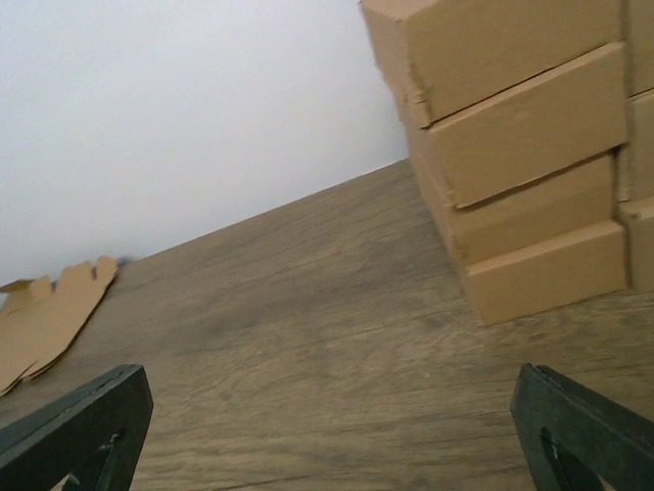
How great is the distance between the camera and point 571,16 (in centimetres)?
17.4

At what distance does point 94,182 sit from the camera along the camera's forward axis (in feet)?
2.062

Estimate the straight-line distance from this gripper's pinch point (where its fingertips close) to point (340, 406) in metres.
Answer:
0.203

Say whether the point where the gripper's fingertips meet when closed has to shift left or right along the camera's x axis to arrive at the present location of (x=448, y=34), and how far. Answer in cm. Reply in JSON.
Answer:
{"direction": "right", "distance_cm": 5.3}

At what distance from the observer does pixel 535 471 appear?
86 millimetres

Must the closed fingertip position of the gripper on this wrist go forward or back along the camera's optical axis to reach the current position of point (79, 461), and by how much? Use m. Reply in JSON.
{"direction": "back", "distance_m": 0.025}

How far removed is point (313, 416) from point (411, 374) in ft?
0.252

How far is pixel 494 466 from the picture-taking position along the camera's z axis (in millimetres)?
211

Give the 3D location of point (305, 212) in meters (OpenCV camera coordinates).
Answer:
(-0.027, -0.046, 0.549)

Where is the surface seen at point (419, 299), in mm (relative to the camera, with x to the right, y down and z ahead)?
(78, 44, 330)

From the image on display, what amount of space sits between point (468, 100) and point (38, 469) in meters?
0.204

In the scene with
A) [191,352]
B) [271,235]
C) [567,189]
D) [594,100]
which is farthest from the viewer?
[271,235]

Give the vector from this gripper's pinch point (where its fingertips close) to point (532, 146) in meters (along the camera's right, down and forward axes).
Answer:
(0.105, -0.085, 0.108)

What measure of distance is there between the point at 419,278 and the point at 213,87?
1.250ft

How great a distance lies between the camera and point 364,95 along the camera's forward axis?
0.527 meters

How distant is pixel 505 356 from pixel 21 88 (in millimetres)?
674

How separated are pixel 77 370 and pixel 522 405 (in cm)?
53.7

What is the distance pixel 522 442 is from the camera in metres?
0.092

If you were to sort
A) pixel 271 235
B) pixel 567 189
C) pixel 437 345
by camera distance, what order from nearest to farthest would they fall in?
1. pixel 567 189
2. pixel 437 345
3. pixel 271 235

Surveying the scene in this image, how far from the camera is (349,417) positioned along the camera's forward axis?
0.893 ft

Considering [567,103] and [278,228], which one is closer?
[567,103]

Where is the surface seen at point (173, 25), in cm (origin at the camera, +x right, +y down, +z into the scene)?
(-18.8, -27.3, 48.9)

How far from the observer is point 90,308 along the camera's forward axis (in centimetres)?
59.9

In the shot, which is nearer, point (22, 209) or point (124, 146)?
point (124, 146)

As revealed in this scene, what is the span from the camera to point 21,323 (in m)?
0.662

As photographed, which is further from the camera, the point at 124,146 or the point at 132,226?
the point at 132,226

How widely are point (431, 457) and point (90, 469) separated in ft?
0.656
